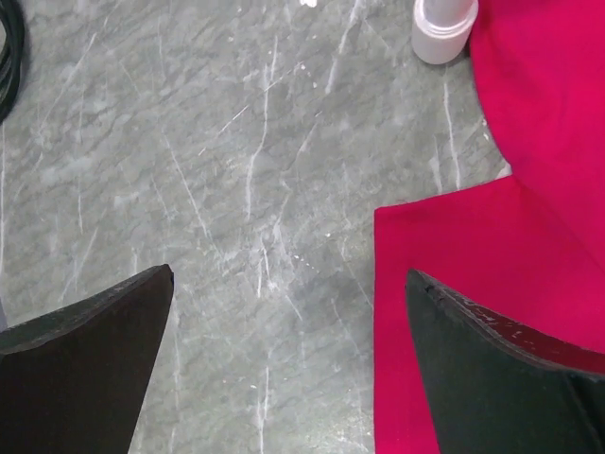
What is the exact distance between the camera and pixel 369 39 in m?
0.28

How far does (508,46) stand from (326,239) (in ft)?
0.54

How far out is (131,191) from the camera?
0.31 m

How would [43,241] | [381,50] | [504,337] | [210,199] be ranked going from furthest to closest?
[43,241], [210,199], [381,50], [504,337]

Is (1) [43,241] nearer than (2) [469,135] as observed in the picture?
No

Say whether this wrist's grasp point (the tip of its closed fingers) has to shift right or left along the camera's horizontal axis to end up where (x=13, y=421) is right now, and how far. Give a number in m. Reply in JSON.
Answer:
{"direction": "left", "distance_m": 0.044}

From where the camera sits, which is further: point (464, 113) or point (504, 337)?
point (464, 113)

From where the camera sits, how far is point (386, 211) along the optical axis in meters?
0.27

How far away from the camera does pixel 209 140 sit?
0.30 m

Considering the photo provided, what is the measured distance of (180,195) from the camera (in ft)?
0.99

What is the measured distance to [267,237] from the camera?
0.937 feet

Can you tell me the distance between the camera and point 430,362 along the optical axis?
0.12m

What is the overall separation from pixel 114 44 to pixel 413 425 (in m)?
0.35

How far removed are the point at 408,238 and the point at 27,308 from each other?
303 millimetres

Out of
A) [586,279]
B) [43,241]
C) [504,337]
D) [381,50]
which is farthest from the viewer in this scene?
[43,241]

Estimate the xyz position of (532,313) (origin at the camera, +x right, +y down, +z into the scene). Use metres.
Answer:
(0.139, 0.052, 0.244)

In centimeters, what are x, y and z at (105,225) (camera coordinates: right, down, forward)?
(-15.2, -0.1, 31.4)

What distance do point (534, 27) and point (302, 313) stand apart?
0.23 metres

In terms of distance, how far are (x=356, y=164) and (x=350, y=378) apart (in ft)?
0.47

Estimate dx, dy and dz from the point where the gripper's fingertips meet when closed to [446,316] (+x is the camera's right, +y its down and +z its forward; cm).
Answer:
(4.3, 0.5, -4.4)

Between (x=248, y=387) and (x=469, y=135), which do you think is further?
(x=248, y=387)

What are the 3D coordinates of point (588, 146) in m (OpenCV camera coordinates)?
(0.169, -0.048, 0.239)

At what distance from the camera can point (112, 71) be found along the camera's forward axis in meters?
0.32

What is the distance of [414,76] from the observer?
269mm

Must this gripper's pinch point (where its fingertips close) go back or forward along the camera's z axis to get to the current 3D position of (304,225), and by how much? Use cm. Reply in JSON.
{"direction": "forward", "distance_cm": 13.1}

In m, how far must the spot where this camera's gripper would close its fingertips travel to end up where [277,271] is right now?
0.14

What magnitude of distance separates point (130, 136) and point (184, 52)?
0.248ft
